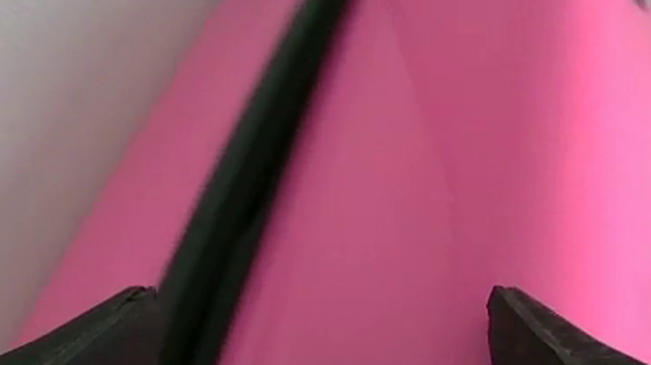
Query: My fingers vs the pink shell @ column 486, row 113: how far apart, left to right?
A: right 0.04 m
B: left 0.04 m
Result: A
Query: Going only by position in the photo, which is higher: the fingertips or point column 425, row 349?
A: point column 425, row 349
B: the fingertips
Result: B
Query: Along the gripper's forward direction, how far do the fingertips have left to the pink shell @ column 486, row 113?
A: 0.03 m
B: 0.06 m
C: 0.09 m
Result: B
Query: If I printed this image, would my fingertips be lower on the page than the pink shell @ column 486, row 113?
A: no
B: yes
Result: B
